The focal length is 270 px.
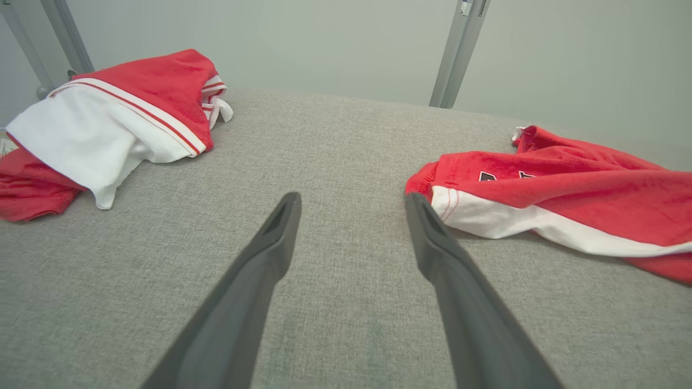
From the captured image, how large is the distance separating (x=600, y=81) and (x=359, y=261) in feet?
2.785

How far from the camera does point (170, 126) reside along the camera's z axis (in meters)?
0.239

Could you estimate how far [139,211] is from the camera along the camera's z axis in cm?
19.8

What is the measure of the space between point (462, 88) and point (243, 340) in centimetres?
76.9

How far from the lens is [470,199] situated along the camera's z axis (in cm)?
17.7

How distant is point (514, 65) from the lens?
2.094 feet

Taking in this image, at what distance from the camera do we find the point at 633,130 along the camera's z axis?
70.7 cm

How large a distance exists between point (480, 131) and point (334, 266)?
275mm

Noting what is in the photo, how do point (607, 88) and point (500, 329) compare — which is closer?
point (500, 329)

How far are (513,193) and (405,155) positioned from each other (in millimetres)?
113

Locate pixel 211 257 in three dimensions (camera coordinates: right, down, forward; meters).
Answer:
(-0.090, 0.048, 0.175)

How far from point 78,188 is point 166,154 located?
0.223 ft

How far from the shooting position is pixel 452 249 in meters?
0.075

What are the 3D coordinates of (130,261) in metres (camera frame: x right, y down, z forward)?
(-0.143, 0.050, 0.169)

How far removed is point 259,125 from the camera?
0.304 m

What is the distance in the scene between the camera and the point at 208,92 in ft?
0.979

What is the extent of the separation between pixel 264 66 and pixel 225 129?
0.468 m

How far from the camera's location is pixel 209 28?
632 mm

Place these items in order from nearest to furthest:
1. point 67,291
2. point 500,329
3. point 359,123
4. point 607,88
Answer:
point 500,329, point 67,291, point 359,123, point 607,88

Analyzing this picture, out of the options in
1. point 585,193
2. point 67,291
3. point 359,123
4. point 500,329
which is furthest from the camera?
point 359,123

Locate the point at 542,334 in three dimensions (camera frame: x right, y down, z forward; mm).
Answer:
(118, 89, 153)

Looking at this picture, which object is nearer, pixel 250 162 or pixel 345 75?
pixel 250 162

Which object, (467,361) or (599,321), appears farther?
(599,321)
